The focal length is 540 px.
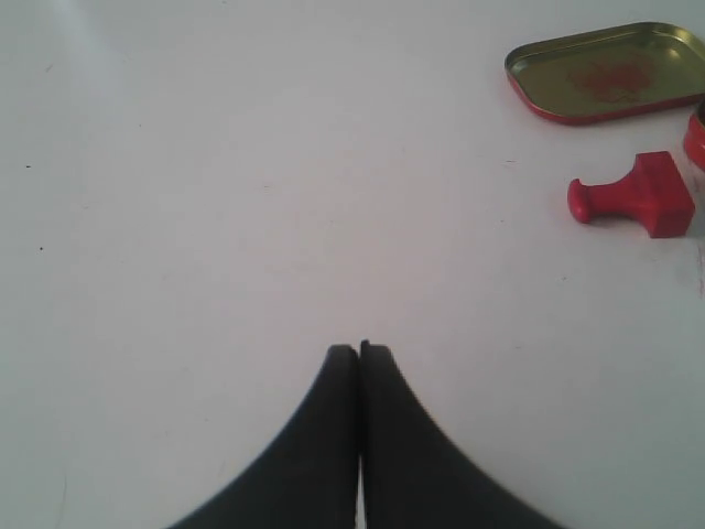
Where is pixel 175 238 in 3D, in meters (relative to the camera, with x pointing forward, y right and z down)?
(0.288, -0.093, -0.001)

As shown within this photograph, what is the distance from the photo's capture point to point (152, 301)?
26.2cm

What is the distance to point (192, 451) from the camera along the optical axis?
21.2cm

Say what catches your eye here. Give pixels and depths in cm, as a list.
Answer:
- red stamp (637, 195): 27.0 cm

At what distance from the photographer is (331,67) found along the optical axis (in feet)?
1.295

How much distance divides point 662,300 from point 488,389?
0.308 feet

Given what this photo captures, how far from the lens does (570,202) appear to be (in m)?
0.280

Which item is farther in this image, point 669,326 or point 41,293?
point 41,293

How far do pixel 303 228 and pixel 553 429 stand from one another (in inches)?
5.94

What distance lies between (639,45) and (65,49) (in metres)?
0.429

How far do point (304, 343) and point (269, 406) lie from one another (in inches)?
1.24

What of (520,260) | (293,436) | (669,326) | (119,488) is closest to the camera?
(293,436)

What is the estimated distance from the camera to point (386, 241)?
0.278 m

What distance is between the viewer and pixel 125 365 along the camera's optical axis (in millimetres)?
240

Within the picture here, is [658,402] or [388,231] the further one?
[388,231]

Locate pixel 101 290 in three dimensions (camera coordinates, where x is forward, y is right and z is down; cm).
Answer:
(26.8, -12.2, 2.5)

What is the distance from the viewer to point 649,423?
20.9cm

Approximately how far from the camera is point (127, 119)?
0.364 metres
